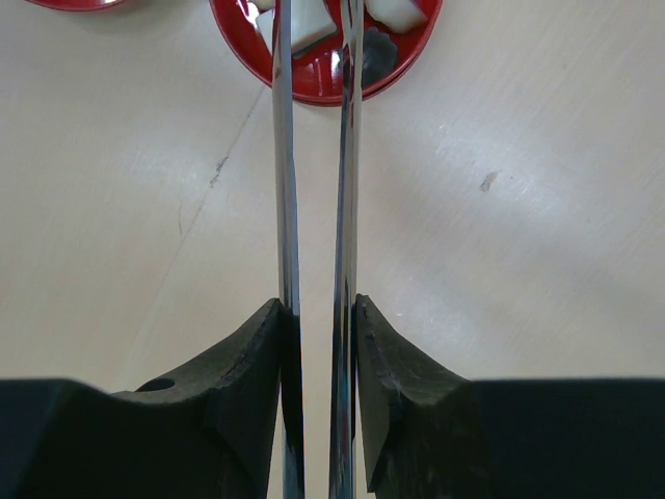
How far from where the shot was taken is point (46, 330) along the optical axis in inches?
11.55

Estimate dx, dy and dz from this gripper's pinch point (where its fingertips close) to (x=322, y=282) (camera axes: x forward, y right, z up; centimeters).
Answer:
(11.4, -0.2, 0.0)

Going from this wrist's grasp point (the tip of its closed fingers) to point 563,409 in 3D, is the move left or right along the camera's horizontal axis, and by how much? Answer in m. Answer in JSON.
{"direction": "right", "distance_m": 0.024}

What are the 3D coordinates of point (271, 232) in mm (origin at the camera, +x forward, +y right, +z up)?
(256, -39, 13)

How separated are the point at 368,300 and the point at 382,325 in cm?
2.7

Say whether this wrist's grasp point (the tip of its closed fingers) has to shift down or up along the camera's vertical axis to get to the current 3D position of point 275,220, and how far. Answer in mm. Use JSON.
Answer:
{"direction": "up", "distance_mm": 39}

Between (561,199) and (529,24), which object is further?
(561,199)

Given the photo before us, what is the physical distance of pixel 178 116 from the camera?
0.239 meters

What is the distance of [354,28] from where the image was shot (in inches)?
7.59

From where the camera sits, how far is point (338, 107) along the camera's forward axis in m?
0.228

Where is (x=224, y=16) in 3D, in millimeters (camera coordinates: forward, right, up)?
(189, -51, 110)

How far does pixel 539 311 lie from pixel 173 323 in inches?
9.50

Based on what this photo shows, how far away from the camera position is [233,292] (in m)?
0.271

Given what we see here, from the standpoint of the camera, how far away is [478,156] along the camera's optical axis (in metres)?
0.231

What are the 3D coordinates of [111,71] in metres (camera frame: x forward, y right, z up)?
(0.234, -0.128, 0.105)

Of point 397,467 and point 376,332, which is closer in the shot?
point 397,467

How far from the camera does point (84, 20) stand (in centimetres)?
22.7

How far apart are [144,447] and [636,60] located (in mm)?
271

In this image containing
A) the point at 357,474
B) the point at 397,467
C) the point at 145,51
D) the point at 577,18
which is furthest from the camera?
the point at 357,474

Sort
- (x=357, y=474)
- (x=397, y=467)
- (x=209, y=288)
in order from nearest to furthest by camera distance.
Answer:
(x=397, y=467) < (x=209, y=288) < (x=357, y=474)

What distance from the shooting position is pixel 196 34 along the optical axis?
22.4 centimetres

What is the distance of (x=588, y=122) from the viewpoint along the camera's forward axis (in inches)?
8.69

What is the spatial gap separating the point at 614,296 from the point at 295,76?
0.746 feet

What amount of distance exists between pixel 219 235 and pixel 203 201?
0.92 inches

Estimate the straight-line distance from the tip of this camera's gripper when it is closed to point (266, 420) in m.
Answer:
0.053

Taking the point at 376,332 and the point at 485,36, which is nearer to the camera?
the point at 376,332

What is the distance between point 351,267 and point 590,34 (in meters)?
0.178
